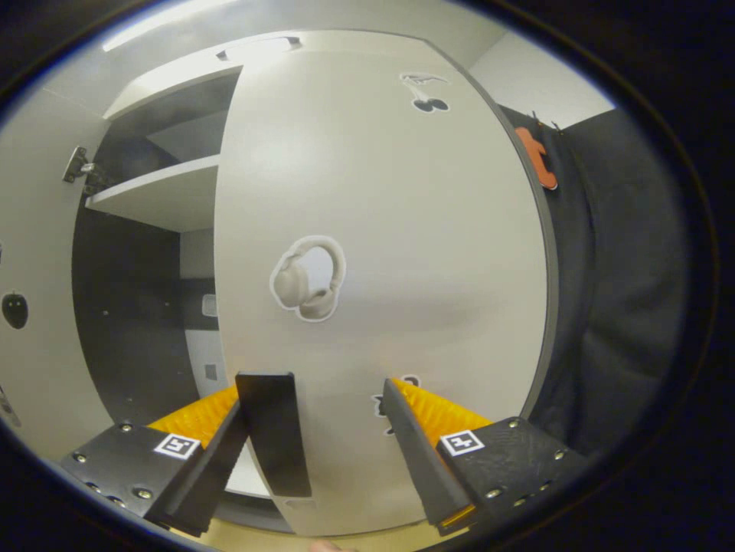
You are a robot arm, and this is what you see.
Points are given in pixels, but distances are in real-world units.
[INFO] distance between point [252, 396] and point [301, 207]: 135 millimeters
[INFO] distance between point [282, 464] and point [250, 402]: 69 millimeters
[INFO] distance between point [273, 185] and point [338, 365]: 141 millimeters
[INFO] point [301, 207] depth from viewpoint: 146 millimeters
[INFO] farthest of point [252, 396] and point [338, 365]: Point [338, 365]
